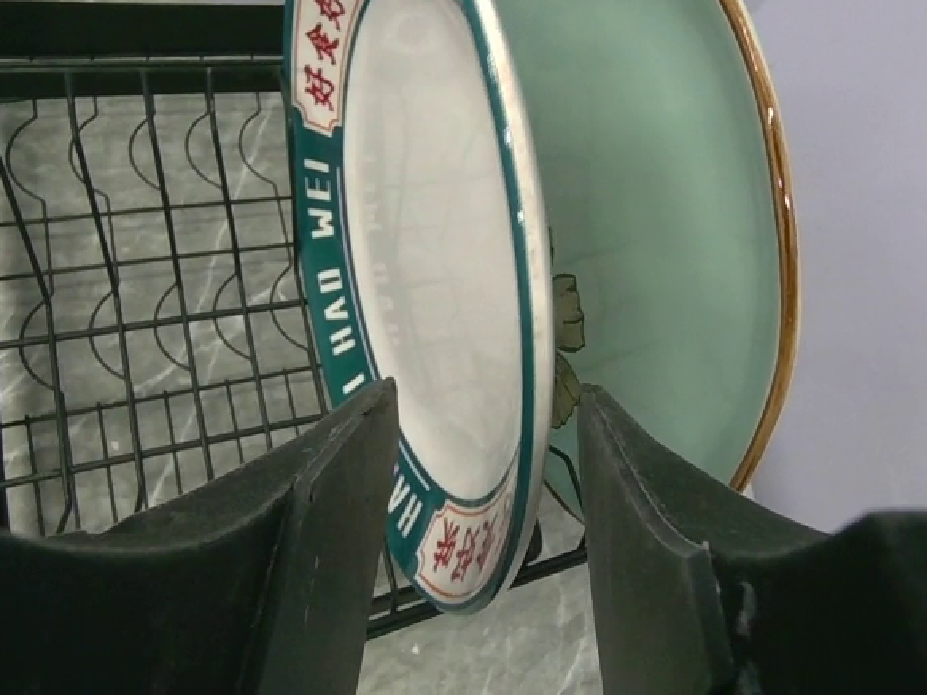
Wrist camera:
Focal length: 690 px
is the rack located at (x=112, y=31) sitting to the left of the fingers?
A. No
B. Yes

B.

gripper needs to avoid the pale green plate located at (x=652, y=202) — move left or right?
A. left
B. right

A.

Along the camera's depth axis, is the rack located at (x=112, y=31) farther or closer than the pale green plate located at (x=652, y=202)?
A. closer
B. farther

B.

